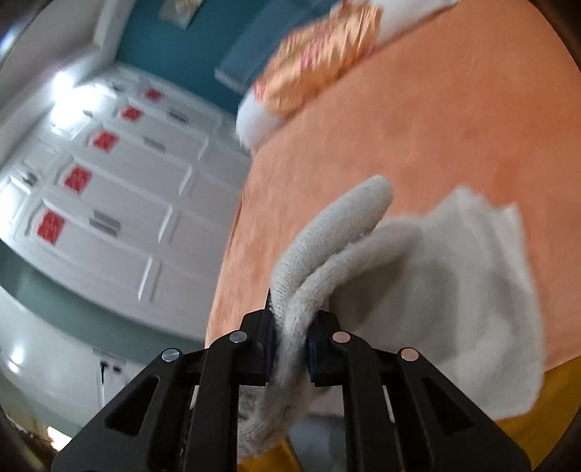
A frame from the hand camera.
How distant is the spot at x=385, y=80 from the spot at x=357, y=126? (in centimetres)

18.3 cm.

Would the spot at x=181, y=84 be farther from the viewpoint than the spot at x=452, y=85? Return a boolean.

True

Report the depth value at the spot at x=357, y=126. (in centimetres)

47.7 cm.

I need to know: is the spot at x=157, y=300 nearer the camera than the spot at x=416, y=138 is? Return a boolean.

False

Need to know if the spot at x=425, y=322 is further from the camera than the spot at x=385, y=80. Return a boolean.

False

